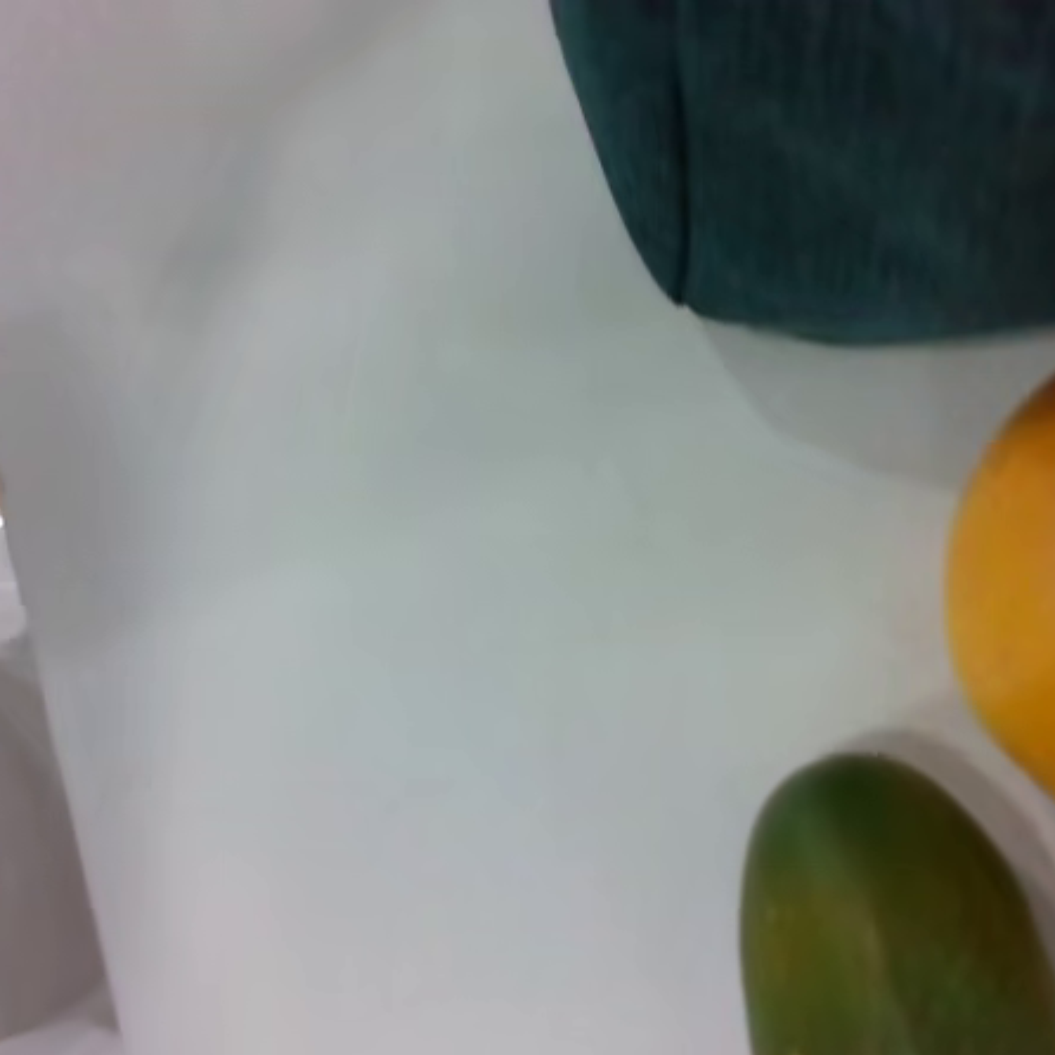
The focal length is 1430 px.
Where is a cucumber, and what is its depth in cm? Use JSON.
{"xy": [907, 949], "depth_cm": 17.1}
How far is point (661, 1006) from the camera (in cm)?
21.6
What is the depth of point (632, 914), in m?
0.219
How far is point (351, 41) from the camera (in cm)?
24.9
